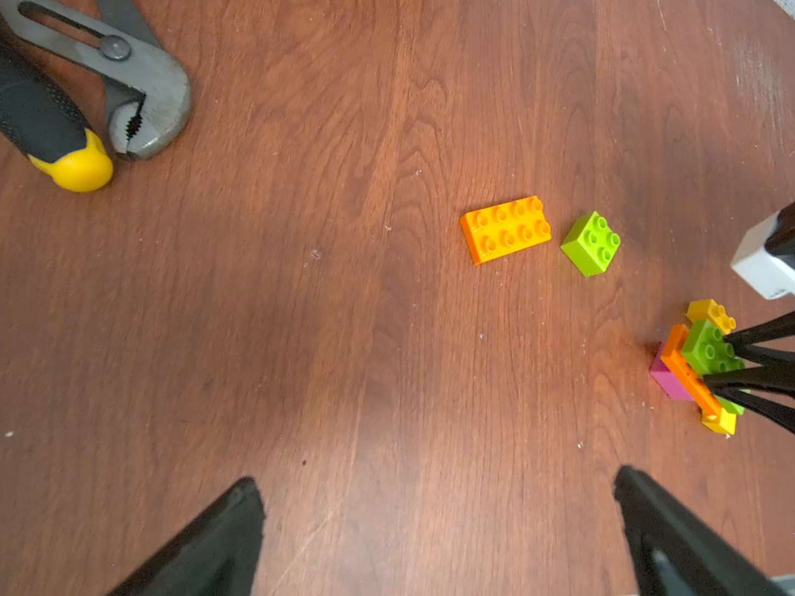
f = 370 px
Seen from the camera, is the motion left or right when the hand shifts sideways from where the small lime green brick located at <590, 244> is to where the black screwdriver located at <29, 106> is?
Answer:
Left
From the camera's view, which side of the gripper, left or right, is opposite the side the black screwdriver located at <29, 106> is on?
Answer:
Right
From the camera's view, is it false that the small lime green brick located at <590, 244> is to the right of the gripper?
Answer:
No
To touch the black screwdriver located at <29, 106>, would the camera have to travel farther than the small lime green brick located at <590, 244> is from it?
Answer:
No
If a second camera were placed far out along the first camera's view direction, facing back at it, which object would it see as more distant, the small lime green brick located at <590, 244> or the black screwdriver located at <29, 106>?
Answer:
The black screwdriver
